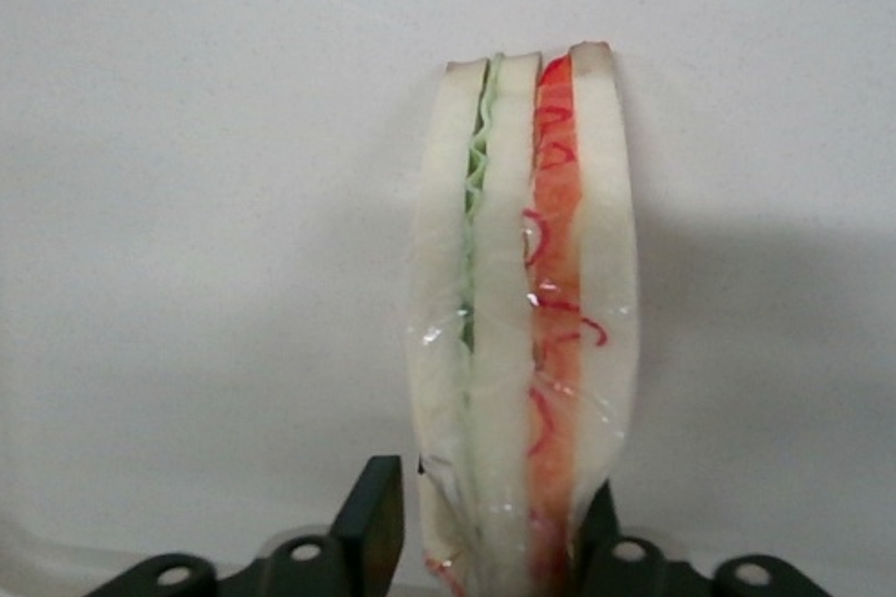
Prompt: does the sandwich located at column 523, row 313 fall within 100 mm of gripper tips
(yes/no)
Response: Yes.

